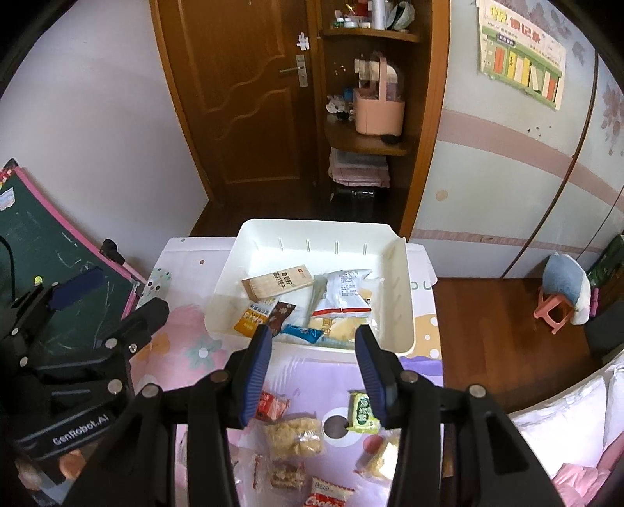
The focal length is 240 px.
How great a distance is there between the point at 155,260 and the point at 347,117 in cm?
122.5

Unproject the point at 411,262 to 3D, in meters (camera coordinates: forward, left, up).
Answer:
(0.481, -0.211, 0.012)

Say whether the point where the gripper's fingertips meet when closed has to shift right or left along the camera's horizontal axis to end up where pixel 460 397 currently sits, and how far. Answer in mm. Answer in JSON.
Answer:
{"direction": "right", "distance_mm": 54}

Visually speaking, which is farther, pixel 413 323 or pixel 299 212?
pixel 299 212

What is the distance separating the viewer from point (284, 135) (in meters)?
1.252

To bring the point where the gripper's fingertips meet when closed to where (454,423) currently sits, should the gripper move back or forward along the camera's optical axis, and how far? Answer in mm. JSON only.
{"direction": "back", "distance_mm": 67}

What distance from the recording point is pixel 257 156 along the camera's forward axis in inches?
54.28

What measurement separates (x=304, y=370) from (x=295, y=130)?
129.7 centimetres

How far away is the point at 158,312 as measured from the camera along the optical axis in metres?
0.116

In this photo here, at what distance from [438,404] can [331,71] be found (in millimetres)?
1333

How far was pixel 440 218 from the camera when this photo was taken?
2.859ft

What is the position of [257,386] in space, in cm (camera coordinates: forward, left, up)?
(8.9, 2.3, -4.9)

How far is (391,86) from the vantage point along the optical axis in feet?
2.032

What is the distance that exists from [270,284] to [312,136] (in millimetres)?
1146

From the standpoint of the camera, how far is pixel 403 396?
0.237 ft

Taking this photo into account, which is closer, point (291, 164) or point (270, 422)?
point (270, 422)

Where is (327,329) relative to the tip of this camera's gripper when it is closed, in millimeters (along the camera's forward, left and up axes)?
(253, -22, -64)

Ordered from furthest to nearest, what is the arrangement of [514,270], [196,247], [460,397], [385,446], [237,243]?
[514,270] > [196,247] > [237,243] > [385,446] > [460,397]

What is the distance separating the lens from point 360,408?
1.016 feet

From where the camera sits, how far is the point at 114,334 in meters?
0.083

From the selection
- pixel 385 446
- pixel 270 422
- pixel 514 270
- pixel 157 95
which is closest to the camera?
pixel 385 446

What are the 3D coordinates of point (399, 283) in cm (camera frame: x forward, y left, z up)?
(40.8, -15.5, -2.7)

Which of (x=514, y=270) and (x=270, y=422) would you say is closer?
(x=270, y=422)

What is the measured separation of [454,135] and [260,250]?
68.8 centimetres

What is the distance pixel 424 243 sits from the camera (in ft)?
3.271

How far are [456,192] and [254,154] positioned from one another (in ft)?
3.892

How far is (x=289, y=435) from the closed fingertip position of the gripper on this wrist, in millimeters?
259
